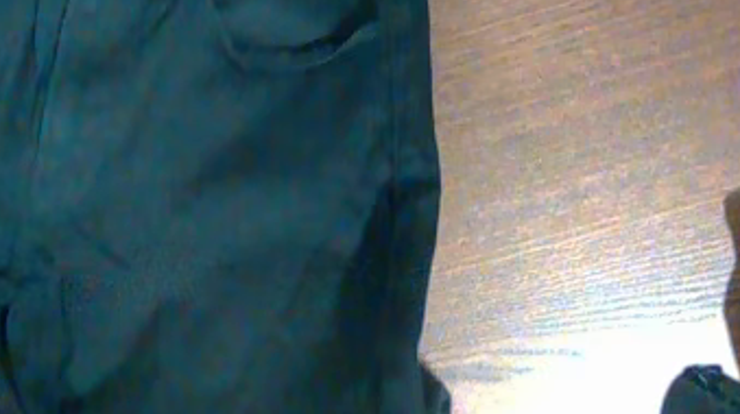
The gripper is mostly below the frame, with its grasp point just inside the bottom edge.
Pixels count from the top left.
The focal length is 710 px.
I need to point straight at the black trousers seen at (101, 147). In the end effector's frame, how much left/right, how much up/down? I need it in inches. 5.4 in to the left, then 4.1 in down
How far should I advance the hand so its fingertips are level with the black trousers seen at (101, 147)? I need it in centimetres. around 30.2 cm
